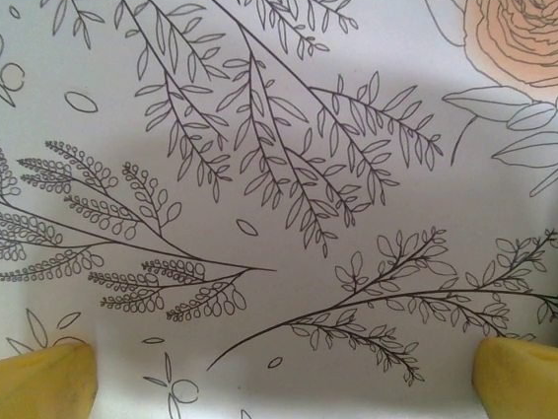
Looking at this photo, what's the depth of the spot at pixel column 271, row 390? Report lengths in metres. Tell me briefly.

Its depth is about 0.094 m.

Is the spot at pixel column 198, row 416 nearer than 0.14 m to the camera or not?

Yes.

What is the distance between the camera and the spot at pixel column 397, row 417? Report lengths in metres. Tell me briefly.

I'd say 0.094 m.

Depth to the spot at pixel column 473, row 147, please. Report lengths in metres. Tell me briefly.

0.086 m.

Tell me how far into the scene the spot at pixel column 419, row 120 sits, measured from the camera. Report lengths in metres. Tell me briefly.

0.086 m from the camera.

